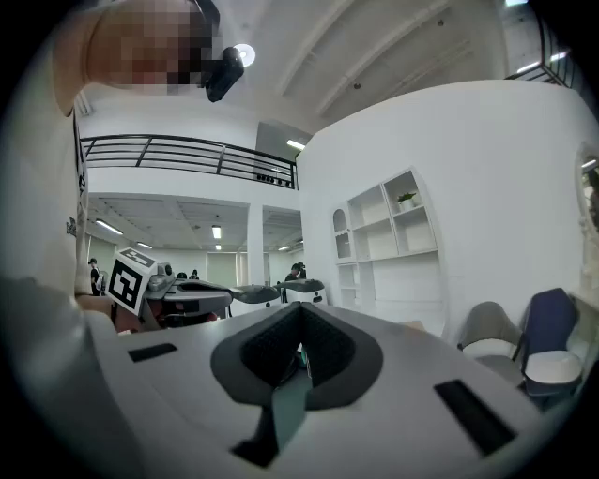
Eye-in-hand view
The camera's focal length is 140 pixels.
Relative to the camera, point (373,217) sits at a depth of 1.46 m.
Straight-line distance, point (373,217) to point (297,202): 1.81 m.
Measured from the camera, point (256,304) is 1.29 m away.
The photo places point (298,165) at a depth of 3.19 m.
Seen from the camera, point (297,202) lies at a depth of 2.94 m.
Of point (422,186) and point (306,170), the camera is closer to point (422,186).
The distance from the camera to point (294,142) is 3.97 m.
